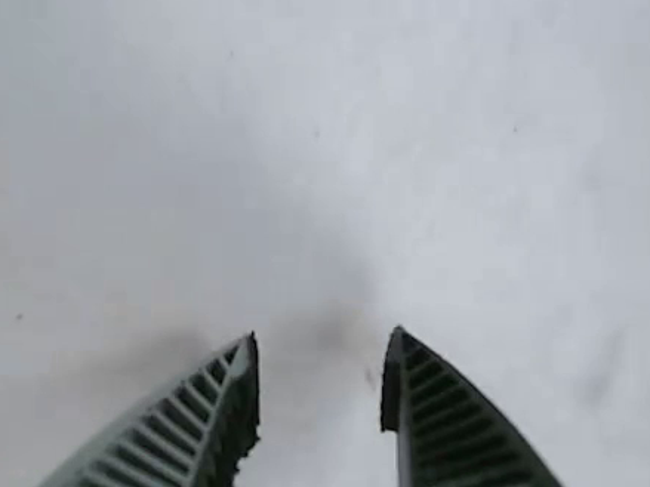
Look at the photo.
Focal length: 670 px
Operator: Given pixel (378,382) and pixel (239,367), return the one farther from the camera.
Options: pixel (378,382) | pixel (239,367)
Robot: pixel (378,382)
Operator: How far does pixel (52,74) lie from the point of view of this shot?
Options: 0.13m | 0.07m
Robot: 0.13m
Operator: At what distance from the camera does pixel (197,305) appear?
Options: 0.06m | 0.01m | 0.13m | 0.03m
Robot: 0.13m
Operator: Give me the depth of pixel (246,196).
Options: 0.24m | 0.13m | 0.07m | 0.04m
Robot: 0.13m
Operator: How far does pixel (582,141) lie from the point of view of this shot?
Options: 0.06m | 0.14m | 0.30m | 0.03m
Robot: 0.14m
